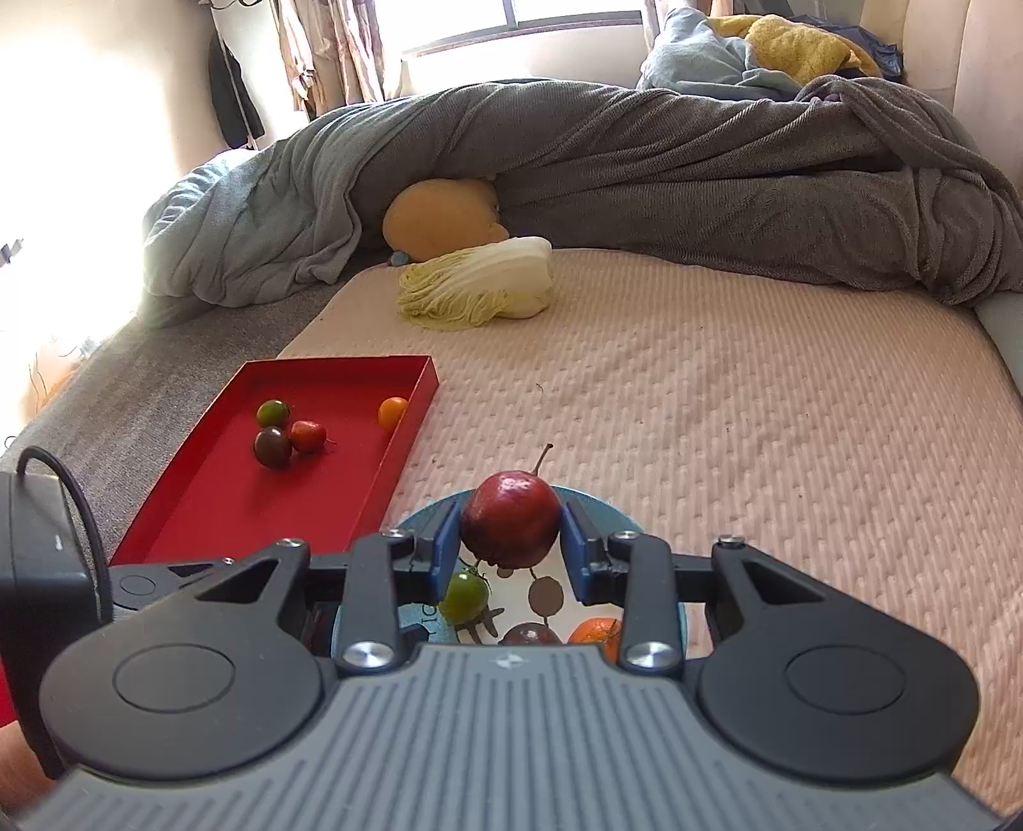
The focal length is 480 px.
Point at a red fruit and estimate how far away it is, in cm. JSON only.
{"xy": [513, 514], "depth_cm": 13.0}
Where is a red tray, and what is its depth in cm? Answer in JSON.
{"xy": [215, 503], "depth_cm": 38.1}
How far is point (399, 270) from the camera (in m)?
0.66
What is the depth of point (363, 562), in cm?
8.6
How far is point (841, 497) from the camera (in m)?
0.28
